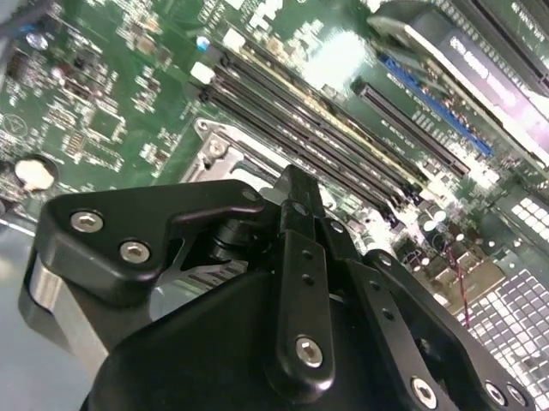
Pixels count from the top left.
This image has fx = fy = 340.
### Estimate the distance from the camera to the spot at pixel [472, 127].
Along the camera's viewing axis, the spot at pixel [472, 127] is 6.5 inches out.

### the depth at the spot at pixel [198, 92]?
The spot at pixel [198, 92] lies at roughly 6.5 inches from the camera.

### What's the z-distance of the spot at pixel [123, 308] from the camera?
From where the picture was taken, the spot at pixel [123, 308] is about 2.8 inches away.

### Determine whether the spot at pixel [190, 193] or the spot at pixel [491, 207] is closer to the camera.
In this photo, of the spot at pixel [190, 193] and the spot at pixel [491, 207], the one closer to the camera is the spot at pixel [190, 193].

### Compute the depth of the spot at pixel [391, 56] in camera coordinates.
The spot at pixel [391, 56] has a depth from the camera of 6.2 inches.

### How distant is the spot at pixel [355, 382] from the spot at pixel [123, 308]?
The spot at pixel [355, 382] lies at a distance from the spot at pixel [123, 308] of about 2.0 inches.

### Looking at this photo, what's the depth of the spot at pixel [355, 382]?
From where the picture was taken, the spot at pixel [355, 382] is about 2.7 inches away.

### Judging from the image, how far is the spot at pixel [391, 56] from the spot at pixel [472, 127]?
A straight line from the spot at pixel [391, 56] to the spot at pixel [472, 127] would be 2.1 inches long.

